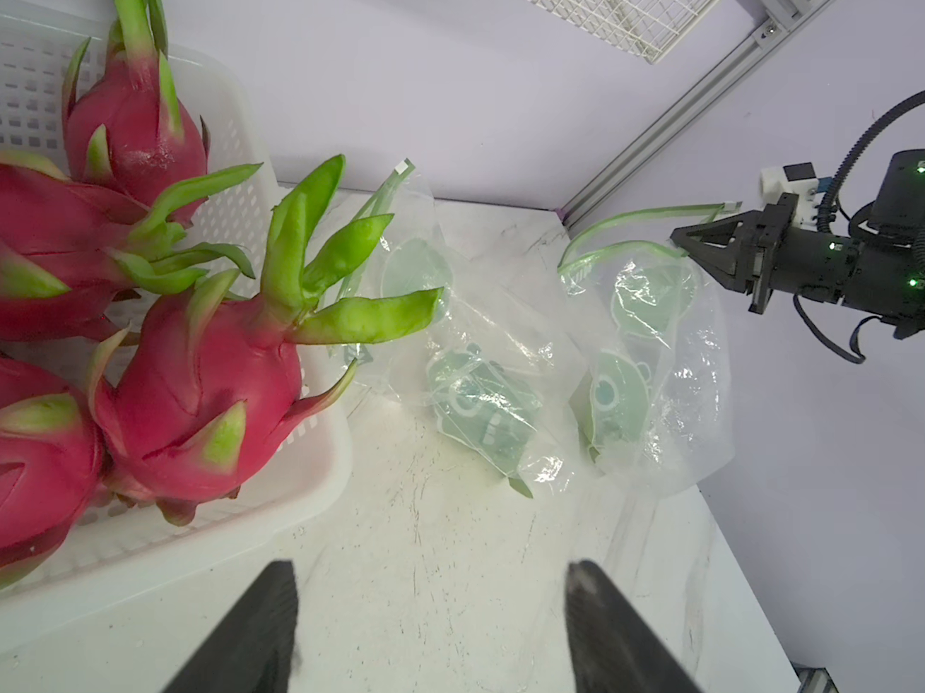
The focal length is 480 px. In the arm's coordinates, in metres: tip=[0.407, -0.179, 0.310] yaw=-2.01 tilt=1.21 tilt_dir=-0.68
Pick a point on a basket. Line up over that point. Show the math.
Basket: pixel (314, 488)
Spot straight below the gripper: (182, 677)
Offset right in the image ~ 0.030 m
Offset up in the image ~ 0.082 m
Image right, in the arm's axes = (cos(yaw), sin(yaw)) = (cos(-2.01), sin(-2.01)) = (-0.425, -0.905)
Image up, in the arm's axes = (-sin(yaw), cos(yaw)) = (0.905, -0.425)
Move = offset right * image right + offset up * image up = 0.030 * (-0.425, -0.905) + 0.082 * (0.905, -0.425) = (0.061, -0.062) m
New position = tip + move = (0.407, -0.179) + (0.061, -0.062) = (0.468, -0.241) m
Distance to move = sqrt(0.061**2 + (-0.062)**2) = 0.087 m
Lined up before the move (within 0.02 m)? 0.087 >= 0.02, so no
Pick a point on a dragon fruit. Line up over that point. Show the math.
Dragon fruit: pixel (204, 400)
Spot straight below the gripper: (182, 677)
Offset right in the image ~ -0.043 m, ignoring height (the point only appears right of the landing spot because of the viewpoint)
Offset up in the image ~ 0.098 m
Image right, in the arm's axes = (cos(yaw), sin(yaw)) = (cos(-2.01), sin(-2.01)) = (-0.425, -0.905)
Image up, in the arm's axes = (-sin(yaw), cos(yaw)) = (0.905, -0.425)
Move = offset right * image right + offset up * image up = -0.043 * (-0.425, -0.905) + 0.098 * (0.905, -0.425) = (0.107, -0.003) m
New position = tip + move = (0.407, -0.179) + (0.107, -0.003) = (0.514, -0.182) m
Distance to move = sqrt(0.107**2 + (-0.003)**2) = 0.107 m
Lined up before the move (within 0.02 m)? 0.107 >= 0.02, so no
